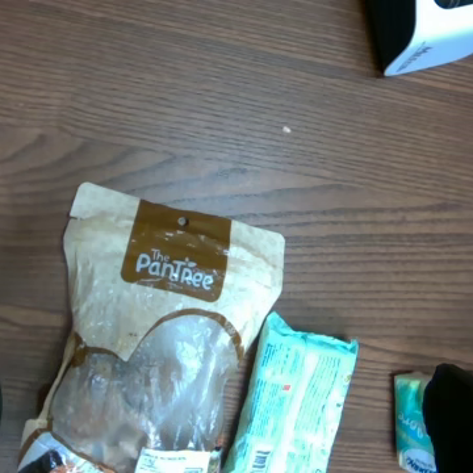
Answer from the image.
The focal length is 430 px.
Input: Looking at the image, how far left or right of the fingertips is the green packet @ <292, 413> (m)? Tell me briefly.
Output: About 0.068 metres right, I think.
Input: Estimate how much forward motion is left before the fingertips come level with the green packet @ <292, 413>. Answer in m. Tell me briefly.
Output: Close to 0.151 metres.
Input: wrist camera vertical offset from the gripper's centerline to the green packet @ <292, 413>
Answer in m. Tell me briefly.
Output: Estimate: 0.179 metres down.
